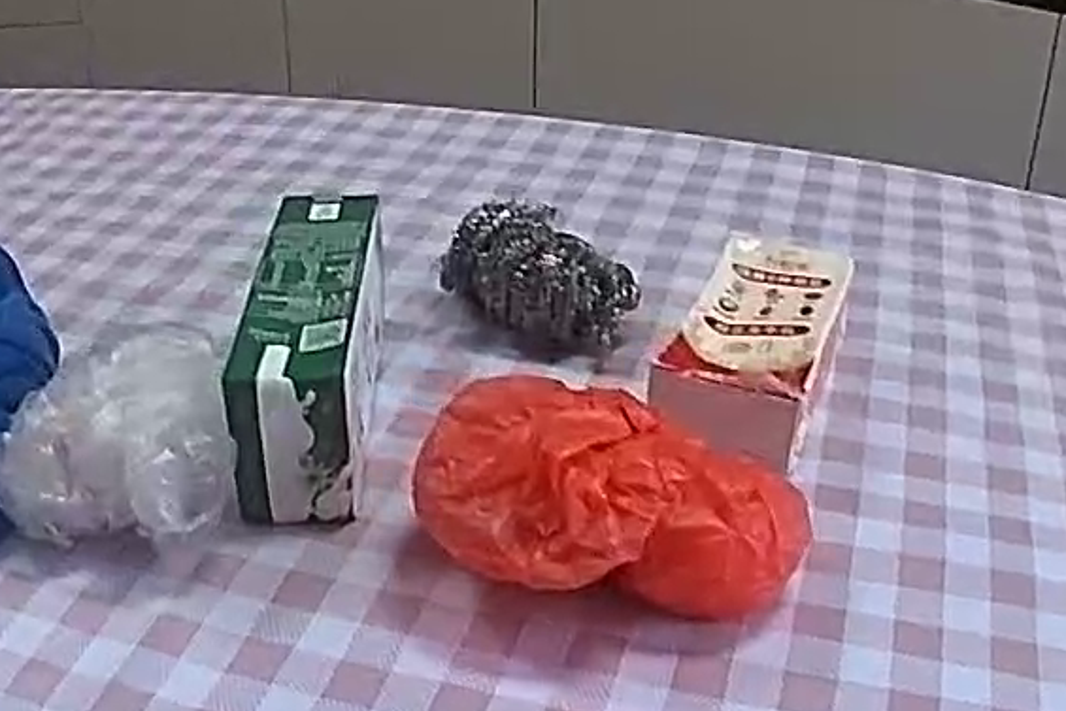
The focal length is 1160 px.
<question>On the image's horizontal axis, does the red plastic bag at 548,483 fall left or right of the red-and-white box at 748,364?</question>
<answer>left</answer>
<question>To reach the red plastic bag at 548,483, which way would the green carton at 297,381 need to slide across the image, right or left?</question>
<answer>right</answer>
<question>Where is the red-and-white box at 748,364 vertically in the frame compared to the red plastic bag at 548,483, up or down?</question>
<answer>up</answer>
